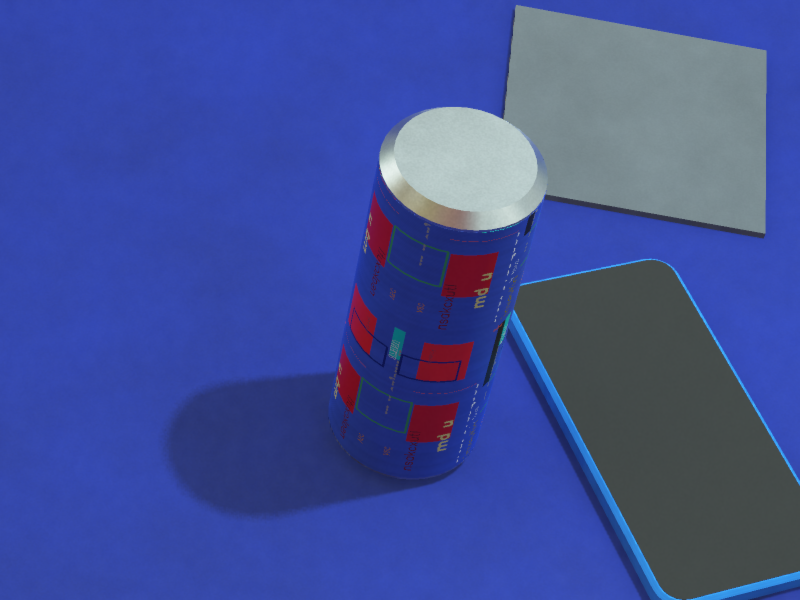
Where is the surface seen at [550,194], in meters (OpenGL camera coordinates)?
(0.057, 0.040, -0.946)

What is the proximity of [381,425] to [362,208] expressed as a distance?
130 millimetres

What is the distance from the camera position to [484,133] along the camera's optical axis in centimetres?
77.3

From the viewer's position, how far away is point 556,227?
939 millimetres

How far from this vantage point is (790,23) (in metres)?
1.04

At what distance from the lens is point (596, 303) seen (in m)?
0.91

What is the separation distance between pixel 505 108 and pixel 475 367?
0.19 m

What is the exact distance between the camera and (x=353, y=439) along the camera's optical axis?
84.0 cm

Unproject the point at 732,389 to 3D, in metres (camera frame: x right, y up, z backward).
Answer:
(0.119, -0.032, -0.887)

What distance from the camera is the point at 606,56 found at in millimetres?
1002

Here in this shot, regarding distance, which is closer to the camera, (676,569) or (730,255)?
(676,569)

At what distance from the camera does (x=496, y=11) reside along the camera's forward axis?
1.01 m

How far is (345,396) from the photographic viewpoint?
2.732 ft

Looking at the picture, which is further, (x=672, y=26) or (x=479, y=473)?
(x=672, y=26)

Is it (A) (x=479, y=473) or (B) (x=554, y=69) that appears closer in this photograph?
(A) (x=479, y=473)

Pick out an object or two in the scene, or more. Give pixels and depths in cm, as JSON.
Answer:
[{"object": "tile", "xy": [642, 119], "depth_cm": 98.1}]
